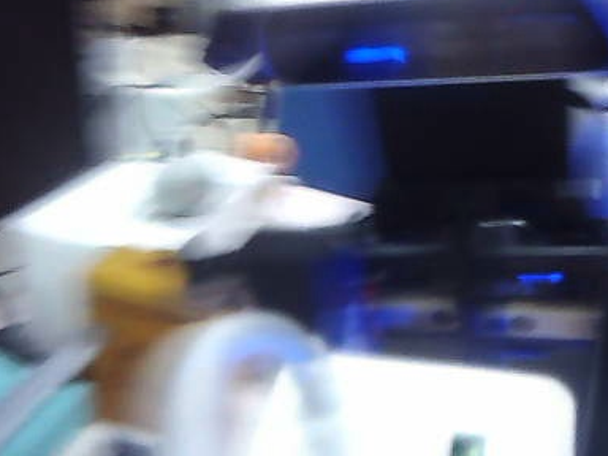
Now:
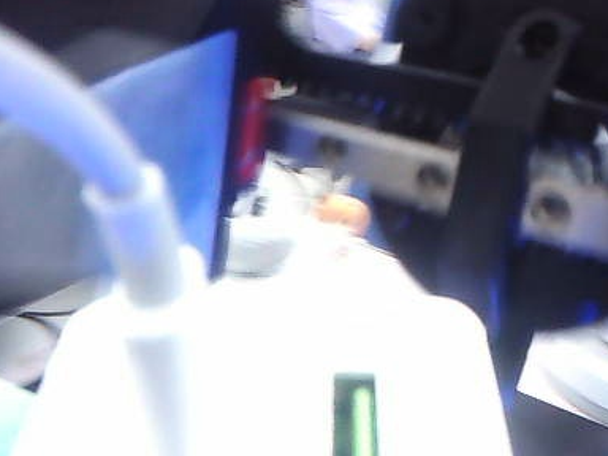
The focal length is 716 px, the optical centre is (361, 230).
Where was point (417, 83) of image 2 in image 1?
moved
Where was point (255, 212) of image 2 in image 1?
[178, 156]
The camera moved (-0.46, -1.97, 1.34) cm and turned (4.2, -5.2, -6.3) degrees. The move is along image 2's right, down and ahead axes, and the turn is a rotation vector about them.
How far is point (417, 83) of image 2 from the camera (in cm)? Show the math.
Same point in image 1: it moved, so can't triangulate
Depth ≈ 12.8 cm
